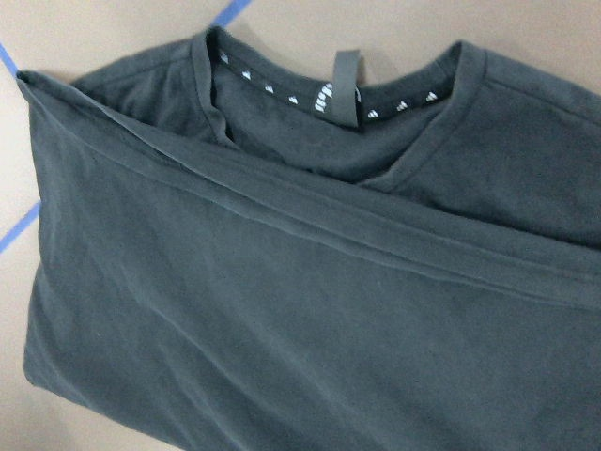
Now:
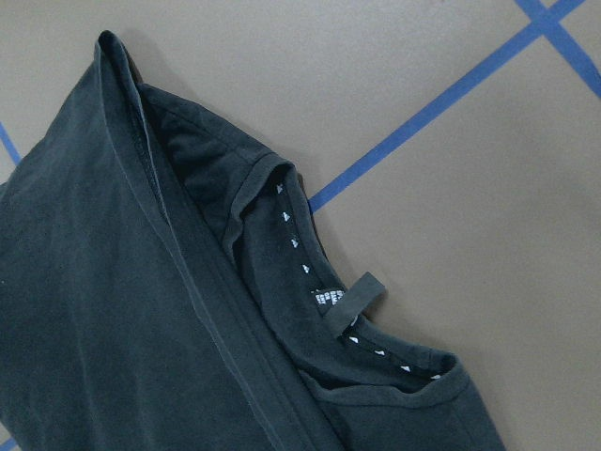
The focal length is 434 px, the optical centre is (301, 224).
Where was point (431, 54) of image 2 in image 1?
out of view
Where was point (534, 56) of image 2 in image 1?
out of view
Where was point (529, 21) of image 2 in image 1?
out of view
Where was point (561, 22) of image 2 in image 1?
out of view
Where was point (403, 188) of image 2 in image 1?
out of view
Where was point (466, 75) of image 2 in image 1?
out of view
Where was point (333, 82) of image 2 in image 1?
out of view
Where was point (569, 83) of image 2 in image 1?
out of view
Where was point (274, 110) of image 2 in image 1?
out of view
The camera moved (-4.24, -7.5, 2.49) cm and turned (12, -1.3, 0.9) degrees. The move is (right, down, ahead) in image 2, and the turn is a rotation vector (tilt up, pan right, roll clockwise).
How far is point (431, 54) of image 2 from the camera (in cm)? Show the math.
In image 1: out of view, so can't triangulate
Estimated depth: about 27.8 cm
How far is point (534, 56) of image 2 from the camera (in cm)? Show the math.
In image 1: out of view, so can't triangulate
Estimated depth: about 25.8 cm
